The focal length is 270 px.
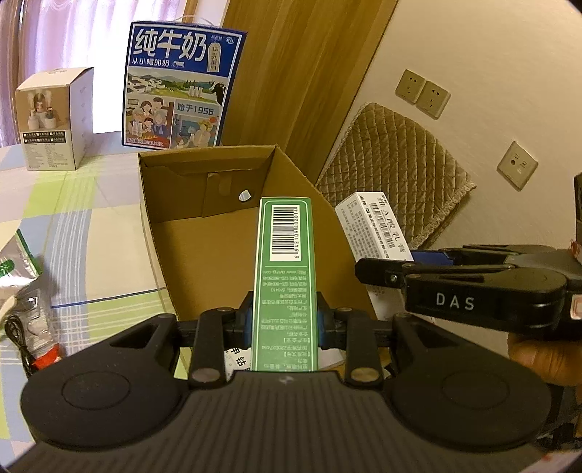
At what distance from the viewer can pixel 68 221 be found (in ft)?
1.071

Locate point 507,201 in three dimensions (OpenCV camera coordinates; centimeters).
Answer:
(51.8, -7.1, 48.2)

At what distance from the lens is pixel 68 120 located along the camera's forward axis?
328mm

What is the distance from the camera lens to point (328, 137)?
0.899 metres

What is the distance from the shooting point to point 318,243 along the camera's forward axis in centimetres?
36.1

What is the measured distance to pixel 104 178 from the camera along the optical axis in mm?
414

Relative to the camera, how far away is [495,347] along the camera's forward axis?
1.665ft

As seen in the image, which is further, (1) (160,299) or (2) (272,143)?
(2) (272,143)

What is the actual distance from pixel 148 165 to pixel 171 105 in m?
0.222

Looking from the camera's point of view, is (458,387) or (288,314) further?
(288,314)

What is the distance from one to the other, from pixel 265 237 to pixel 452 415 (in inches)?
4.43

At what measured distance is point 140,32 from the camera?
0.337 m

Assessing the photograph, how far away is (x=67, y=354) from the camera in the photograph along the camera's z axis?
0.209 m

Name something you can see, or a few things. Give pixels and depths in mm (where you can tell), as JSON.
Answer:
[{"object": "blue milk carton case", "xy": [182, 87], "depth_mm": 432}, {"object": "checked tablecloth", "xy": [73, 233], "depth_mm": 317}, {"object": "small white product box", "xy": [53, 120]}, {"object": "open cardboard box", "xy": [204, 251], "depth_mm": 380}, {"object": "black cable", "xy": [18, 338]}, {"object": "long green box", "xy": [286, 255], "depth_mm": 131}]

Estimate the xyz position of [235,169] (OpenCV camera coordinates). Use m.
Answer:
(-0.074, -0.091, 0.388)

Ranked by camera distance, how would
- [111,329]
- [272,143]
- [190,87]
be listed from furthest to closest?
1. [272,143]
2. [190,87]
3. [111,329]

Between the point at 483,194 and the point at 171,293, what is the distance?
2.236 feet

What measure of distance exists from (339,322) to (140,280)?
29.8cm
